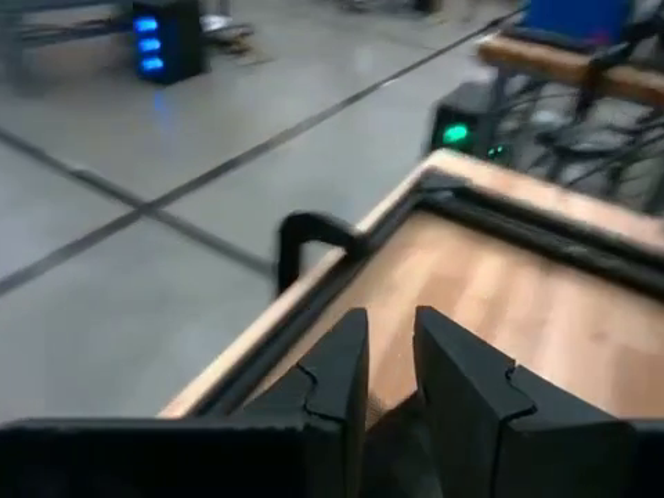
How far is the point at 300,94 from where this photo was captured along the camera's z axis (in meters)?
3.173

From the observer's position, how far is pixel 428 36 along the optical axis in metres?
4.729

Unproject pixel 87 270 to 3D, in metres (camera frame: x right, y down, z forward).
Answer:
(-0.878, 0.078, 1.660)

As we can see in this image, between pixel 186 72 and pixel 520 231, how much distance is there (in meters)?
3.220

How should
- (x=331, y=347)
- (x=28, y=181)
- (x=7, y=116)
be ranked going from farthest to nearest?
(x=7, y=116) > (x=28, y=181) > (x=331, y=347)

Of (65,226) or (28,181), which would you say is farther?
(28,181)

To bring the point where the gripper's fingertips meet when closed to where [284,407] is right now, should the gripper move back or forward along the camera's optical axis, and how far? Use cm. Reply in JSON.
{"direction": "back", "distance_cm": 4.8}

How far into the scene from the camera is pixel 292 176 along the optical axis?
2.302m

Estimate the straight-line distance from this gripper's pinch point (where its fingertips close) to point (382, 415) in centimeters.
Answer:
23.2

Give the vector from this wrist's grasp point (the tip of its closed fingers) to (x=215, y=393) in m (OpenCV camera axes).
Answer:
(-0.099, 0.083, 0.215)

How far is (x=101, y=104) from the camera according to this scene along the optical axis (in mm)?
2806

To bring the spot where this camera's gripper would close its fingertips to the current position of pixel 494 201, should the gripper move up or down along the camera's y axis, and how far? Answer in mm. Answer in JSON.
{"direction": "up", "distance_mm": 79}

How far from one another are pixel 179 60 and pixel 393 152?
1671 mm

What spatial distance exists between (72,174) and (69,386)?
1240mm

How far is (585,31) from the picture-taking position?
4.622ft

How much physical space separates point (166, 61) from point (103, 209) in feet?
5.038

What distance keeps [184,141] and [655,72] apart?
2.163m

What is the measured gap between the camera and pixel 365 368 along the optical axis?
3.22 inches

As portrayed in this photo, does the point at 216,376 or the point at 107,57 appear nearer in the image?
the point at 216,376

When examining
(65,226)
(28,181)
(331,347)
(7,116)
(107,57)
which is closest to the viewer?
(331,347)

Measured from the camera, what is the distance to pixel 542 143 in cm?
224.1

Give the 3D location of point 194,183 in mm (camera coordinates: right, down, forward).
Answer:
(-654, -314, 2184)

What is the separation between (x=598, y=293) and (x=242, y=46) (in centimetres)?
399.1

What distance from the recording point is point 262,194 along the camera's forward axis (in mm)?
2154

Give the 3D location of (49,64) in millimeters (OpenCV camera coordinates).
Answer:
(-1963, -1285, 3215)

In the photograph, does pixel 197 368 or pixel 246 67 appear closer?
pixel 197 368

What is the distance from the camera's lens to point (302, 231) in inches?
17.70
